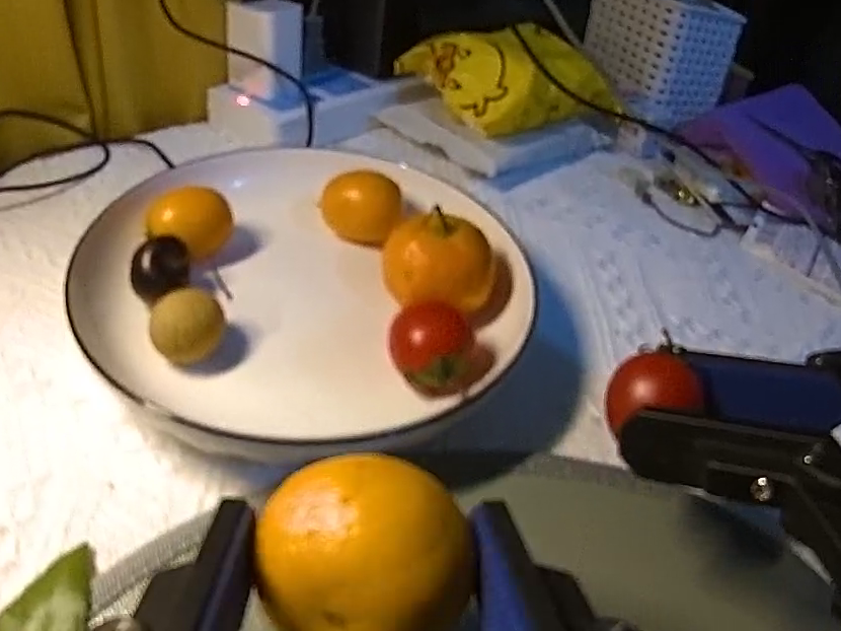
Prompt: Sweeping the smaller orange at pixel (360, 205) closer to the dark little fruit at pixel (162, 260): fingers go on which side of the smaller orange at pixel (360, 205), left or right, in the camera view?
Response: right

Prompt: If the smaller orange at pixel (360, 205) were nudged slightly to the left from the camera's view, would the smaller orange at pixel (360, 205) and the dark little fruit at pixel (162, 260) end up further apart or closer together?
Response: closer together

